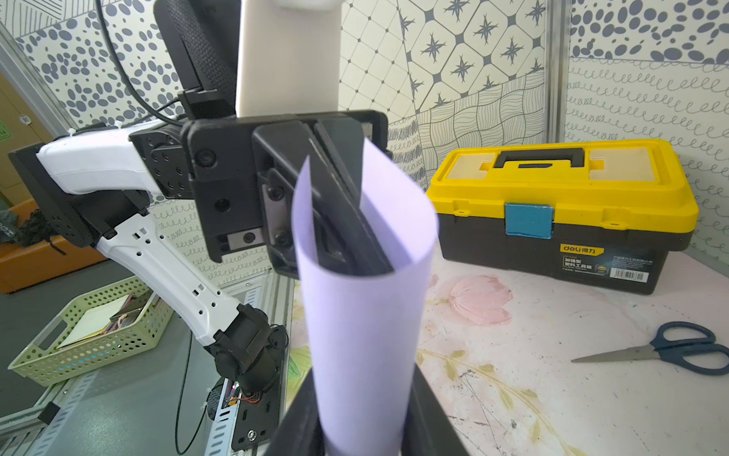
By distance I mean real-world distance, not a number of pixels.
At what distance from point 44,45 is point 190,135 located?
68.8cm

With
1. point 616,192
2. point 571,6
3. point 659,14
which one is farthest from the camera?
point 571,6

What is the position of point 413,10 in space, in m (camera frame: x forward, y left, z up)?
(0.553, -0.098, 0.405)

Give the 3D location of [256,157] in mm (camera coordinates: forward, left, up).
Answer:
(113, 43, 26)

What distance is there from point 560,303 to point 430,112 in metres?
0.438

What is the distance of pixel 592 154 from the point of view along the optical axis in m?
0.464

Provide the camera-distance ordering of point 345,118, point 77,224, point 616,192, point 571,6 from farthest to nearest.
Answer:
point 571,6
point 616,192
point 77,224
point 345,118

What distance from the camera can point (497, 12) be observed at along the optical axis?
58.5 centimetres

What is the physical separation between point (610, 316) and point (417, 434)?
0.524m

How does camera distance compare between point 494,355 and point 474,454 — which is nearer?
point 474,454

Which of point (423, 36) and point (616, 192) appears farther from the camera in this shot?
point (423, 36)

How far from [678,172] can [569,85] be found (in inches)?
14.43

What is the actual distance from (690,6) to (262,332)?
2.583 ft

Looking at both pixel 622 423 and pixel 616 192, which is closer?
pixel 622 423

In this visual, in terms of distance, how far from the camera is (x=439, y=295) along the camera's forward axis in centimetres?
56.3

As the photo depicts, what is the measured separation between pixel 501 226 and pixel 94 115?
80.1 cm

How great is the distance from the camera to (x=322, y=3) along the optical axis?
10.9 centimetres

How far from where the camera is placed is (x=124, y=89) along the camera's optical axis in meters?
0.538

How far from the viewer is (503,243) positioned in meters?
0.519

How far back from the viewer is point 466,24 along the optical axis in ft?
1.919

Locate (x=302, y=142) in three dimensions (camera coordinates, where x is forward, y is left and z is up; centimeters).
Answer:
(10.7, 2.4, 3.0)

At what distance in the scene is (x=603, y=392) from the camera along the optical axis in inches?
14.85

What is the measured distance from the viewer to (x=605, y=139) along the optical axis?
0.604 meters
